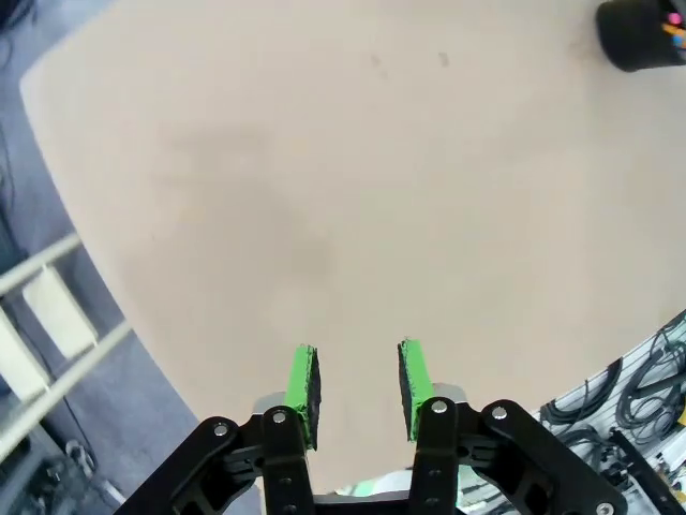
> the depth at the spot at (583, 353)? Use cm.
39.5 centimetres.
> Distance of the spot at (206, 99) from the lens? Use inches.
11.5 inches.
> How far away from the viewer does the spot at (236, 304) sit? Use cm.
34.9 centimetres.
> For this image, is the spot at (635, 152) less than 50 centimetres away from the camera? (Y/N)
Y.
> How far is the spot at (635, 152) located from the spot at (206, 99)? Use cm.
43.1 centimetres.
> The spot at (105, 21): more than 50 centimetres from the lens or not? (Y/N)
N.
